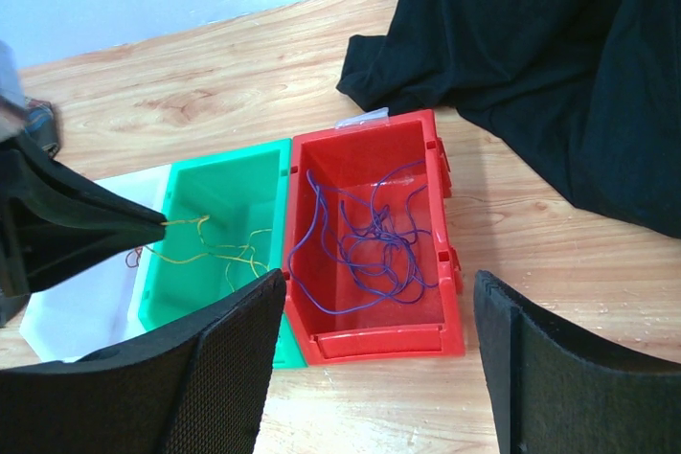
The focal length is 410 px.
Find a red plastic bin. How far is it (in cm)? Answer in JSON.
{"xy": [368, 153], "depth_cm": 35.3}
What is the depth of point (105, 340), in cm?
40.2
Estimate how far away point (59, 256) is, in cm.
22.6
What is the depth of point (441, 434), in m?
0.297
